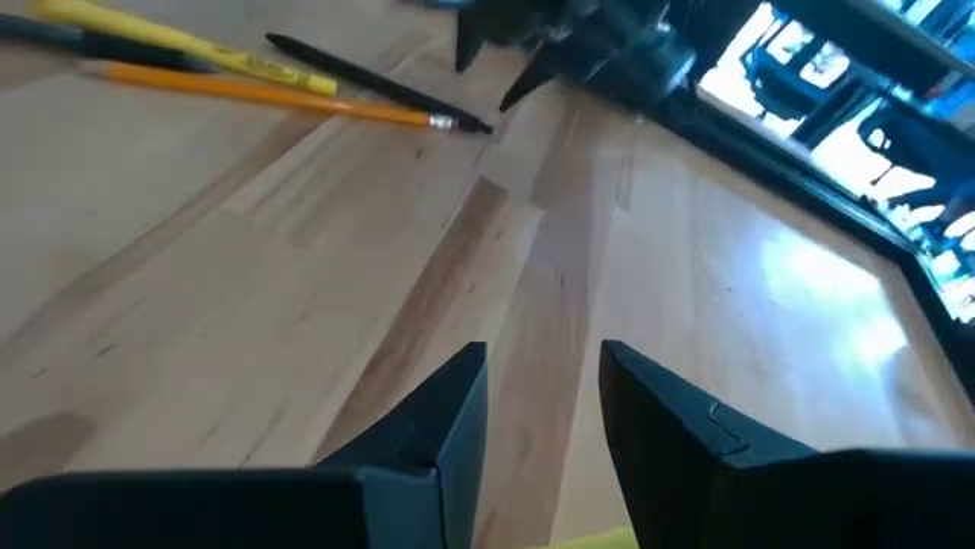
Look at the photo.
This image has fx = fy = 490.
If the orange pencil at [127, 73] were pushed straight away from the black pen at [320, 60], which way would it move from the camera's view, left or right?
left
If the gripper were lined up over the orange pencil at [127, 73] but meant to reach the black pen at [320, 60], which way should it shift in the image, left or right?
right
